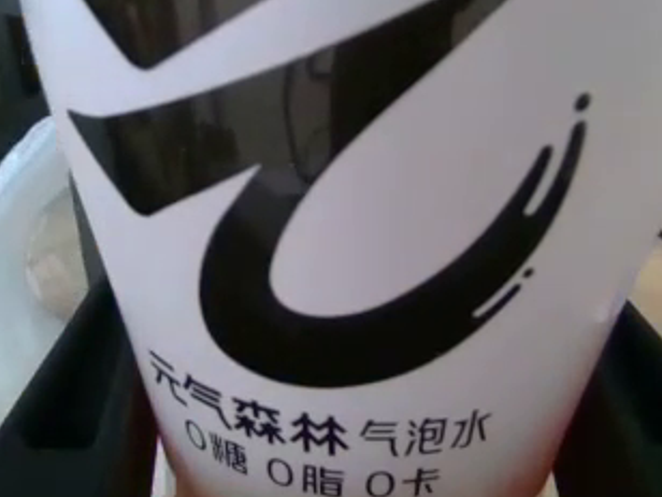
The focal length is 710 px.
**Question:** Give me the range from the camera to pixel <233, 328>.
A. 12.3 cm B. 6.8 cm
**Answer:** B

**Question:** At what distance from the camera does pixel <334, 259> appear?
A. 2.8 cm B. 6.1 cm
**Answer:** B

**Question:** From the camera's point of view, which is nearer: pixel <39, 332> or pixel <130, 147>?
A. pixel <39, 332> B. pixel <130, 147>
**Answer:** B

**Question:** Quick check: how far is pixel <3, 128> from pixel <127, 366>?
A. 21.2 cm B. 36.3 cm C. 62.3 cm
**Answer:** C

**Question:** Where along the depth axis is pixel <127, 366>, counting from the camera?
A. 4.5 cm B. 9.0 cm C. 2.3 cm
**Answer:** B

**Question:** What is the depth value of pixel <235, 181>?
A. 5.8 cm B. 14.6 cm C. 9.2 cm
**Answer:** A

**Question:** What depth would a depth sensor at the camera report for pixel <3, 128>?
A. 177.9 cm B. 63.4 cm C. 37.8 cm D. 106.2 cm
**Answer:** B

